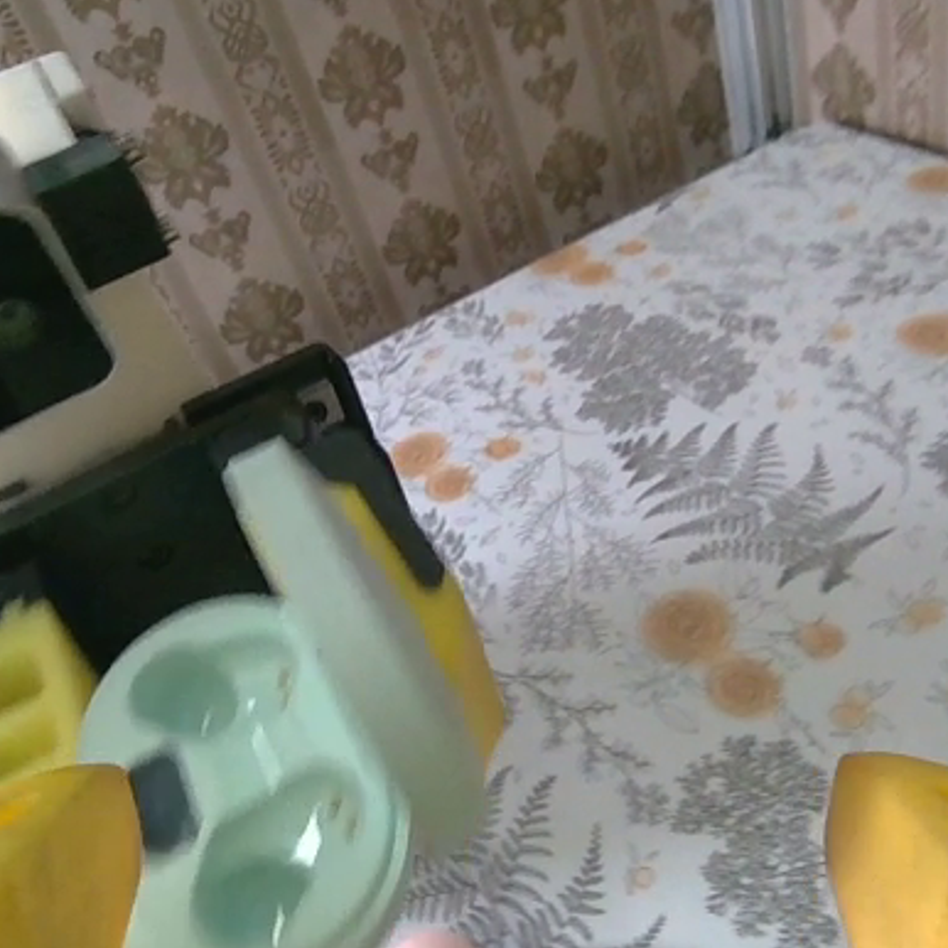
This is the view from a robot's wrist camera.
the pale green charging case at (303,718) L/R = left
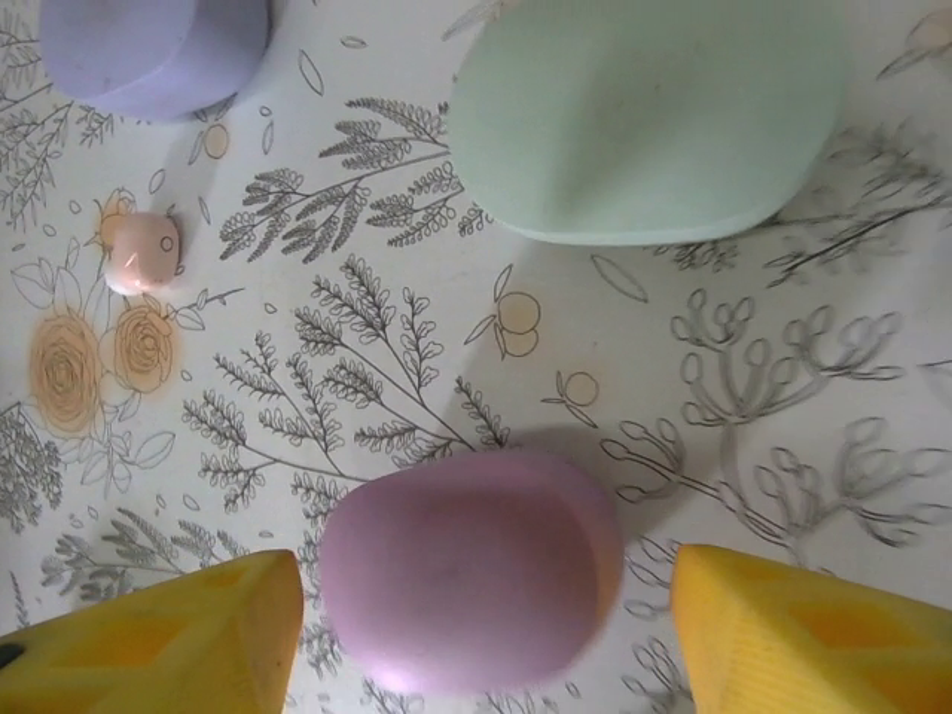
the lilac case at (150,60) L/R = left
